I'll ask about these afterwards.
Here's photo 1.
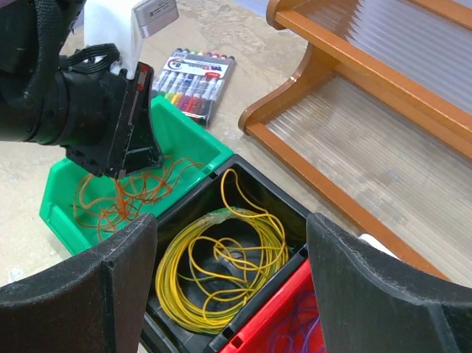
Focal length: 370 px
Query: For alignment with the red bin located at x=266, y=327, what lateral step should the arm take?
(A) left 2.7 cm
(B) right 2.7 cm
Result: B
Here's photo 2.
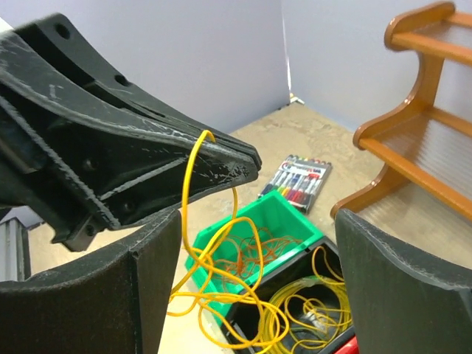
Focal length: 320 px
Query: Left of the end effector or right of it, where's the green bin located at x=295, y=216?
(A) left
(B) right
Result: B
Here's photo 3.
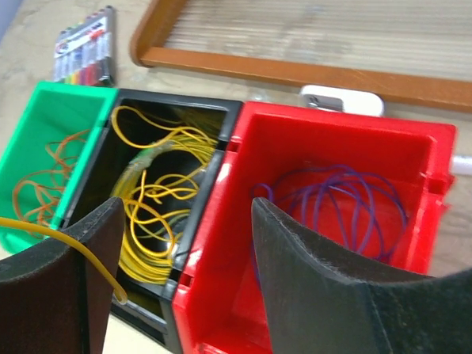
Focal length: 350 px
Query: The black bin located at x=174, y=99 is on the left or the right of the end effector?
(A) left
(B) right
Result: A
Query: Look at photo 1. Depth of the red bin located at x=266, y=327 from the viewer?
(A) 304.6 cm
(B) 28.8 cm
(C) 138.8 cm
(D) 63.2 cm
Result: B
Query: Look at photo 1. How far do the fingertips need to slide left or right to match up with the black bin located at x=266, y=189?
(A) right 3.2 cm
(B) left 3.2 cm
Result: A
